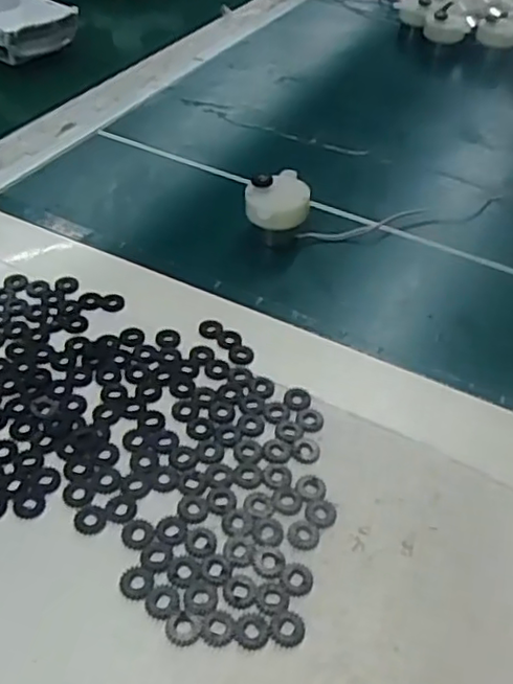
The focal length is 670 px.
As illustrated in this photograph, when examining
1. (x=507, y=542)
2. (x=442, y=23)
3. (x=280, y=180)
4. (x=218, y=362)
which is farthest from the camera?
(x=442, y=23)

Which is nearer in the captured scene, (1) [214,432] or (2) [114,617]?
(2) [114,617]

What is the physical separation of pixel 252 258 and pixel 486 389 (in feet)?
0.42

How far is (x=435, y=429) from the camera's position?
0.26 metres

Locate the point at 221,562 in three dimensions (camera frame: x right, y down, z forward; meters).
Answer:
(-0.011, 0.071, 0.218)

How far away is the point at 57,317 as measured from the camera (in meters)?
0.29

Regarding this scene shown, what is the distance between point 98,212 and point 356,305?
0.15m

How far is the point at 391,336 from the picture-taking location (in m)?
0.30

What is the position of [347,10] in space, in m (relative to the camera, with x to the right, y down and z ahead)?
(0.081, -0.298, 0.598)

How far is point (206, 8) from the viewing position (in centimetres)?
61.3

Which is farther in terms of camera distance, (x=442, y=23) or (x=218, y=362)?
(x=442, y=23)

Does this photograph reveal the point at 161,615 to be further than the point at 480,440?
No

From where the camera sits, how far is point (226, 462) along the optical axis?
0.803ft

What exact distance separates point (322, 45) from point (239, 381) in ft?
1.25

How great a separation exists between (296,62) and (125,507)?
39.1 centimetres

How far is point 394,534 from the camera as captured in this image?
0.23m

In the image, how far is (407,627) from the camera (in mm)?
206

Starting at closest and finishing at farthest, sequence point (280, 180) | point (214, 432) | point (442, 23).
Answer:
point (214, 432) → point (280, 180) → point (442, 23)

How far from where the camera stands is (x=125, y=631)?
200 mm

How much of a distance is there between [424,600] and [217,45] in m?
0.45

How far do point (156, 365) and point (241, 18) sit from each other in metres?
0.40

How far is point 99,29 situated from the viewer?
621 millimetres

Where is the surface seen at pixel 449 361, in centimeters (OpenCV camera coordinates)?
(8.5, 0.8, 29.5)
